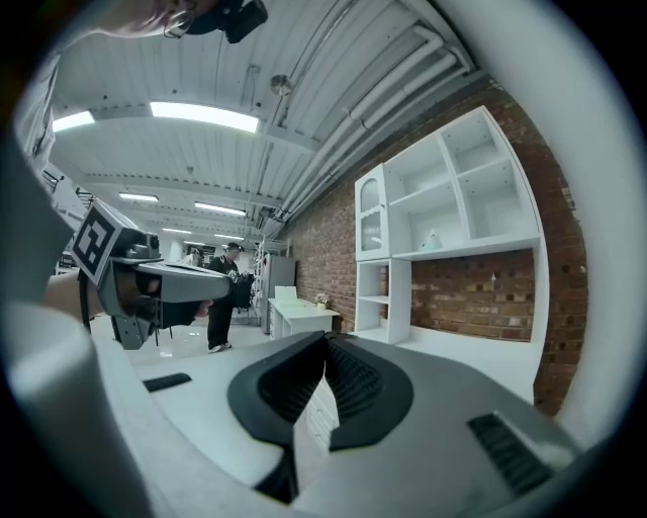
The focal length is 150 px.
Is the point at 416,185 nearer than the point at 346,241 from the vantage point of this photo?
Yes

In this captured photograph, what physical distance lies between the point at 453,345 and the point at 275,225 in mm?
4249

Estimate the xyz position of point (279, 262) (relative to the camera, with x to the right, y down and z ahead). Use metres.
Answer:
(-0.850, 0.095, 2.796)

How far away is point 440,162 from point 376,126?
77.9 centimetres

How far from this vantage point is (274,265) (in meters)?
2.74

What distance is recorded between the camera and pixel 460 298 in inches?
27.27

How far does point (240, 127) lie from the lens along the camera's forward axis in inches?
44.42

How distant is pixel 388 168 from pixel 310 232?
5.922ft

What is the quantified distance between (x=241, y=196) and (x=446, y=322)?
12.435 feet

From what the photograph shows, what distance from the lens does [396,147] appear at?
3.772 feet

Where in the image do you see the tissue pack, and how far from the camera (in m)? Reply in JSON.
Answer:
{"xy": [432, 240], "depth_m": 0.633}

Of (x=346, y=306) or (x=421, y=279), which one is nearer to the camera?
(x=421, y=279)

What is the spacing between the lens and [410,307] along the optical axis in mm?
896

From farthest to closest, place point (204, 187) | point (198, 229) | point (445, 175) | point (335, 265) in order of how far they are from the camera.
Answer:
point (198, 229) > point (204, 187) > point (335, 265) > point (445, 175)

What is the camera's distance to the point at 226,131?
1.44 m

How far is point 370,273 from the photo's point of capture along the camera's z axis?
42.77 inches

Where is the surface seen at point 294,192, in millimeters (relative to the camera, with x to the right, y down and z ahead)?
(-484, -1042, 2323)

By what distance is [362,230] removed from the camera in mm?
1045
